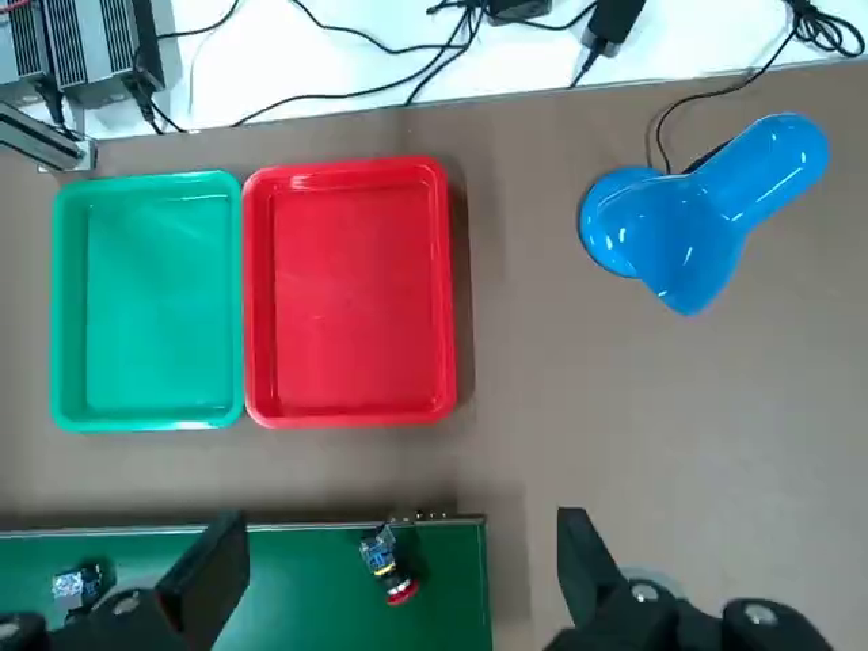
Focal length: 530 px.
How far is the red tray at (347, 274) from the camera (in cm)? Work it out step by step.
Real span ≈ 32.8 cm
Opposite edges: (342, 162), (352, 425)
Span in the image = √((352 − 342)² + (425 − 162)²) = 263 px
Distance = focal length × real span / span in the image = 530 × 32.8 / 263 = 66.1 cm
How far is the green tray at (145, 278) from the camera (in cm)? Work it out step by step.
Real span ≈ 32.8 cm
Opposite edges: (144, 176), (147, 428)
Span in the image = √((147 − 144)² + (428 − 176)²) = 252 px
Distance = focal length × real span / span in the image = 530 × 32.8 / 252 = 69.0 cm
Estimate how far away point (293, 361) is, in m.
0.678
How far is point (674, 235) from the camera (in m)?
0.351
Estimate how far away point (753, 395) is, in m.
0.630
